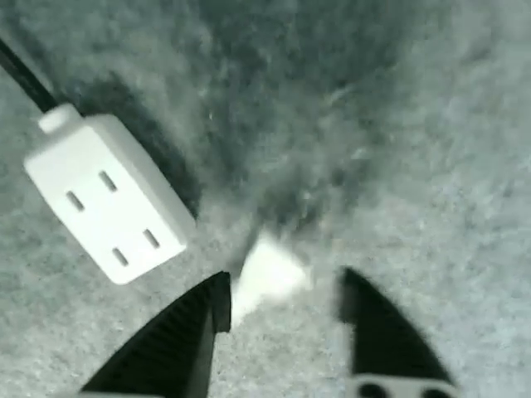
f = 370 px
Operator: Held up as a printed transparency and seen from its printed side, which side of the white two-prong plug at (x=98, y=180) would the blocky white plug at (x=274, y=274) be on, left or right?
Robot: Right.
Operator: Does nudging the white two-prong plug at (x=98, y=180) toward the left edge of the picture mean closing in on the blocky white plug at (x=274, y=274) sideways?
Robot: No.
